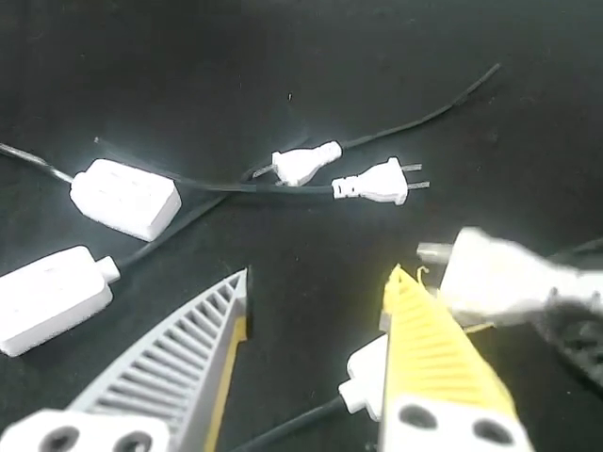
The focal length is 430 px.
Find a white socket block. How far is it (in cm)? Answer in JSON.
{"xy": [135, 201], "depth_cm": 21.4}
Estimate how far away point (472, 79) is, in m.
0.289
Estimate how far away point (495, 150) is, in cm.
25.5
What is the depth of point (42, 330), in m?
0.183
